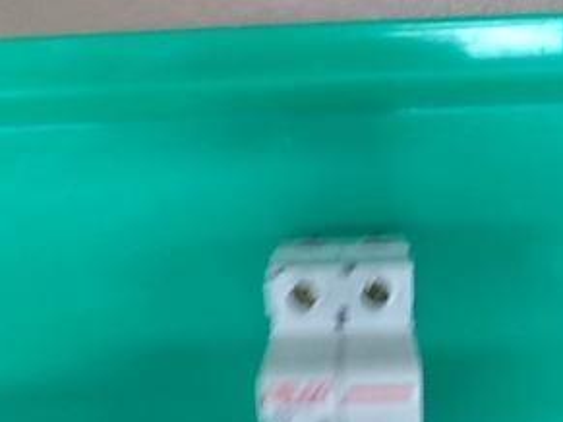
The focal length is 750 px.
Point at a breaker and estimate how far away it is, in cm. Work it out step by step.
Position in the image: (341, 421)
Endpoints: (257, 403), (420, 397)
Apparent span = sqrt((420 - 257)**2 + (403 - 397)**2) = 163 px
Physical span ~ 3.7 cm
Depth = focal length * physical span / apparent span = 750 * 3.7 / 163 = 17.0 cm
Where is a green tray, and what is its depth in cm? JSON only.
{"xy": [4, 241], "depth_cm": 22.5}
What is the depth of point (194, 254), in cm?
22.5
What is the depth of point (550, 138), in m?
0.21
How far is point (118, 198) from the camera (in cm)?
22.1
